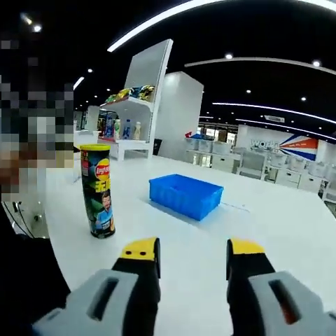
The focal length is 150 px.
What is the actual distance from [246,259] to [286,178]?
240.9 cm

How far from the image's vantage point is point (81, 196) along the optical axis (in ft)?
1.603

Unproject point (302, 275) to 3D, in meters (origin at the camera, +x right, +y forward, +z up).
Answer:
(0.268, 0.147, -0.237)

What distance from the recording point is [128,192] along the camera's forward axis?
23.15 inches

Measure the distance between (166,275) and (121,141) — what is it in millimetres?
1119

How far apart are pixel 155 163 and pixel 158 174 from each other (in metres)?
0.305

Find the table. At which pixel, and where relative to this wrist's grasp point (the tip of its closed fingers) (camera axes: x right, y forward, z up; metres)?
[294, 238], offset (0.325, 0.158, -0.159)

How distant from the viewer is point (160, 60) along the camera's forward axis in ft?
4.123

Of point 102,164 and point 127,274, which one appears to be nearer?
point 127,274

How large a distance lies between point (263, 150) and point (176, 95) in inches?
82.55

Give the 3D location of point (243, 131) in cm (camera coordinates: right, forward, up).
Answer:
(284.0, 503.7, 144.4)

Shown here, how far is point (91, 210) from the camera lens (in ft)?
0.926

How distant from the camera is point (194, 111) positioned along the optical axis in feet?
11.678

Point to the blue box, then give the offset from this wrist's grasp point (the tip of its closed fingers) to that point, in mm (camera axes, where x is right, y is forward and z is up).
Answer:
[185,195], offset (16, 310, -26)

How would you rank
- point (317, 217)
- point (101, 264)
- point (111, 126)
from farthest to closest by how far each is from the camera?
point (111, 126) → point (317, 217) → point (101, 264)

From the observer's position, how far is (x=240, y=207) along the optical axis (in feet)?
1.674

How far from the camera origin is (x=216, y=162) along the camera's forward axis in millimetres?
2553

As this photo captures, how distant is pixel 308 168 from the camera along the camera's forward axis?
151.7cm

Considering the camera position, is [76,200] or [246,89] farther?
[246,89]
